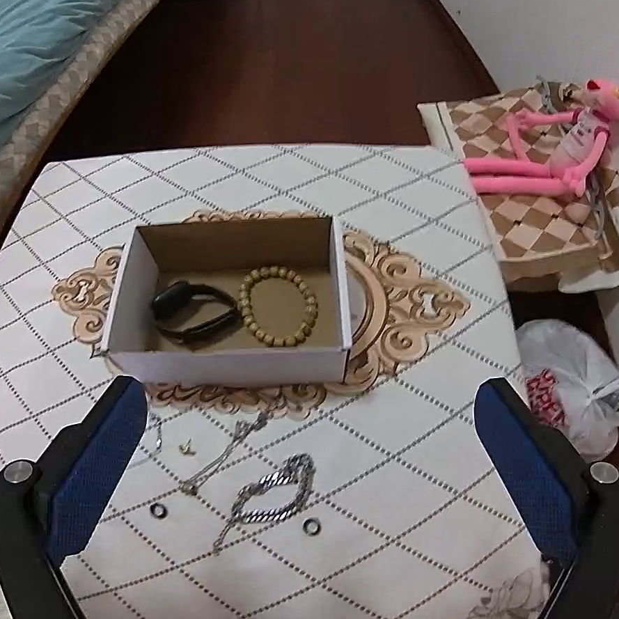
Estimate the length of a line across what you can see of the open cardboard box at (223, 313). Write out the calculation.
Actual size: about 13.9 cm
Opposite edges: (221, 220), (226, 387)
Size in the image = sqrt((226 - 221)^2 + (387 - 220)^2) = 167 px
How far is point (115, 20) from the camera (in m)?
0.865
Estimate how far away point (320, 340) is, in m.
0.366
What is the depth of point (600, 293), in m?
0.765
